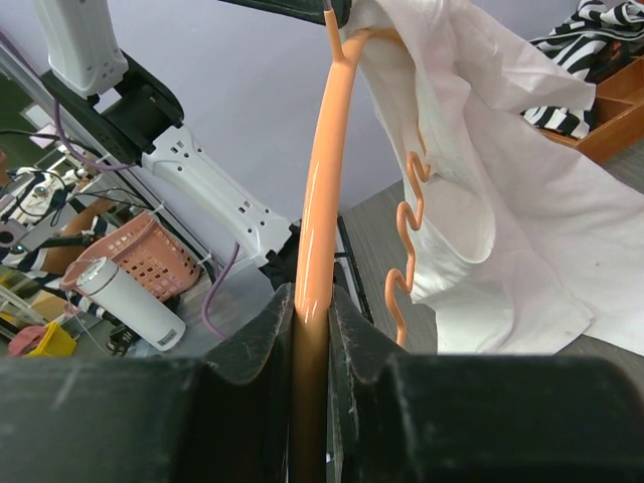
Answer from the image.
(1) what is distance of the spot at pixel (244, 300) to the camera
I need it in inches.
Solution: 29.8 inches
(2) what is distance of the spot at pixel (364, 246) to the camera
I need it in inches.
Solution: 26.5 inches
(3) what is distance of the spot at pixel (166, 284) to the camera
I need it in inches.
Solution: 35.0 inches
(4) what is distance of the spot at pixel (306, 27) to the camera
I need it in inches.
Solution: 25.8 inches
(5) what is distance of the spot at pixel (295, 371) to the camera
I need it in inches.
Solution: 4.2 inches
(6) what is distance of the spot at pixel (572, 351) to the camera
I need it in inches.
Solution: 14.6 inches
